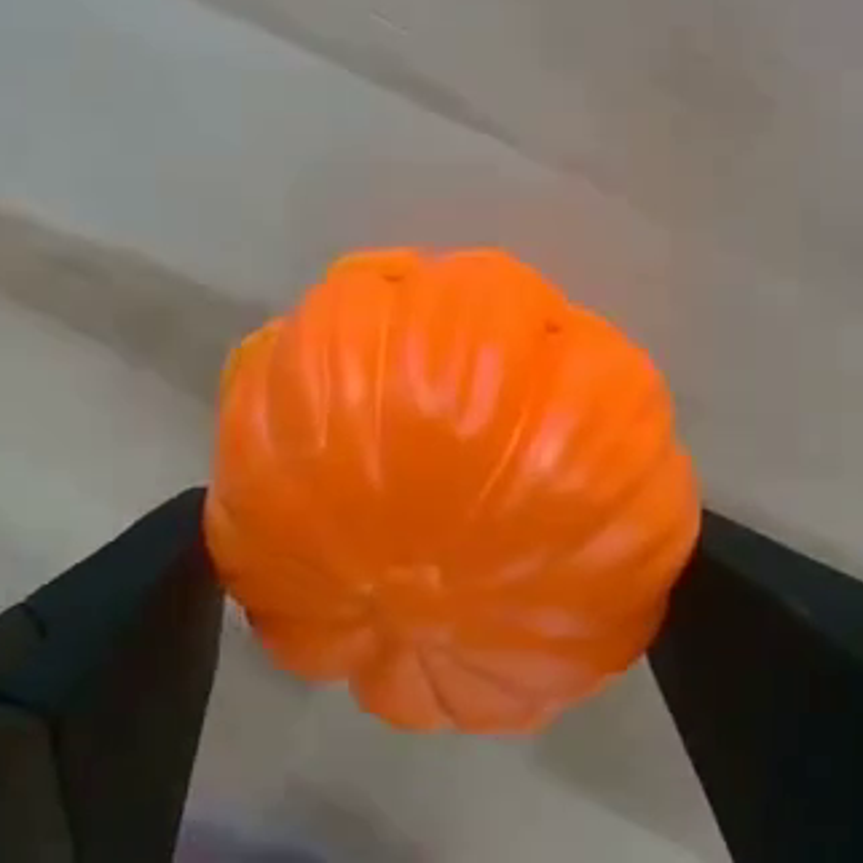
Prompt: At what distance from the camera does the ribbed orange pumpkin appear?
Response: 8.3 cm

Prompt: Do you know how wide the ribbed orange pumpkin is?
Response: 5.2 cm

